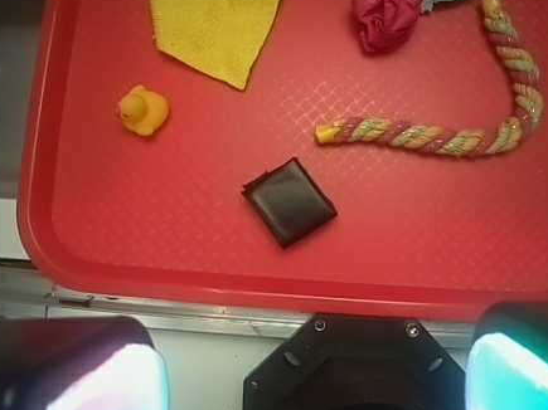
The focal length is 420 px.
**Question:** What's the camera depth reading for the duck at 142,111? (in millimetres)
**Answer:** 282 mm

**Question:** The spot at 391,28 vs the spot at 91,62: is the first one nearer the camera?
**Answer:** Yes

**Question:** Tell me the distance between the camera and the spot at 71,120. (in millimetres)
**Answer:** 312 mm

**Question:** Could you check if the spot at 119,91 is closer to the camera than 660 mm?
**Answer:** Yes

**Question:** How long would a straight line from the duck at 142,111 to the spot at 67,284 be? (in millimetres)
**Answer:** 131 mm

